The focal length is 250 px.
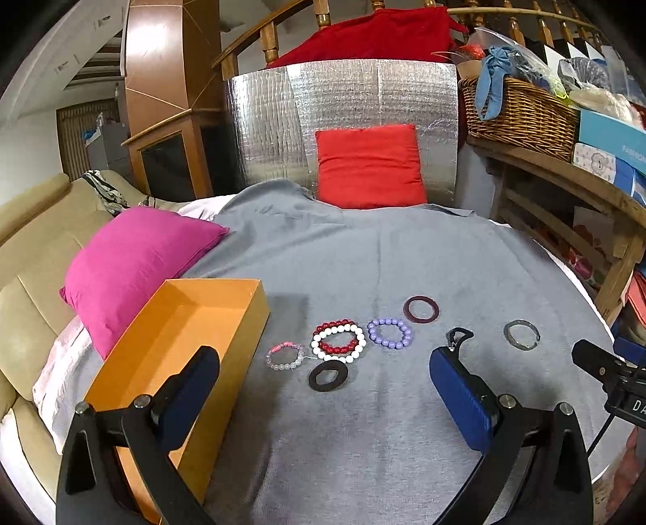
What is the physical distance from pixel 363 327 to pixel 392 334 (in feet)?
0.14

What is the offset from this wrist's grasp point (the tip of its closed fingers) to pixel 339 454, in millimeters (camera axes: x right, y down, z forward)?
(17, 138, 67)

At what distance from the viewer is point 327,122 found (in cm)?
89.1

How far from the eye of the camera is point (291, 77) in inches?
30.52

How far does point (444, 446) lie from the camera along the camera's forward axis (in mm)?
183

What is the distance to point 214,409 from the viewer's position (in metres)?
0.21

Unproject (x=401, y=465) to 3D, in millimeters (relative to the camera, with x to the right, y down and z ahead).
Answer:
(75, 179, 177)

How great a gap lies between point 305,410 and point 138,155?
1.23 m

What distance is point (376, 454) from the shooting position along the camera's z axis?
192 millimetres

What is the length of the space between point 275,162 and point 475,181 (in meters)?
0.94

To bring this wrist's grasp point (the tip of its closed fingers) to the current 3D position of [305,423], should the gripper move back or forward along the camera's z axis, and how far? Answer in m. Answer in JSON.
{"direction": "forward", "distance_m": 0.100}

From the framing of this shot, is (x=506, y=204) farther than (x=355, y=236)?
Yes

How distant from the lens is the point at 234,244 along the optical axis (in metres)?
0.57

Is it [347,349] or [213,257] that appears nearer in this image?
[347,349]

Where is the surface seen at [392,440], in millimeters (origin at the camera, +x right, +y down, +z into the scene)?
(70, 163, 201)

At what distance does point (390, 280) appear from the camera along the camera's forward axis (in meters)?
0.42

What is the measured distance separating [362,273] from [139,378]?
0.42 m

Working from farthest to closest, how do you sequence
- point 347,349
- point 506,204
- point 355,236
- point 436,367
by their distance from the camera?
point 506,204 → point 355,236 → point 347,349 → point 436,367

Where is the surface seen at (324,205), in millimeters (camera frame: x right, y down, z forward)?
(7, -227, 767)

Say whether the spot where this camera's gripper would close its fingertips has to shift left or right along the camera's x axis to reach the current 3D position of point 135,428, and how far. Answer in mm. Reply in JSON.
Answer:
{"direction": "left", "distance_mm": 55}

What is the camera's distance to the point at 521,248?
0.47m

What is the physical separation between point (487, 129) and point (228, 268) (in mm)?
850

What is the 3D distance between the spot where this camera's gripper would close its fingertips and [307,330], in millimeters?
221

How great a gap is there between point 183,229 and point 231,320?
0.871 feet

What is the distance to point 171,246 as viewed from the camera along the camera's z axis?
448mm

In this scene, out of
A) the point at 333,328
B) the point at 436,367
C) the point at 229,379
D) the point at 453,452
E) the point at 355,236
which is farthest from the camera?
the point at 355,236

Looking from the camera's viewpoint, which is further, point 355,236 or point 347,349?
point 355,236
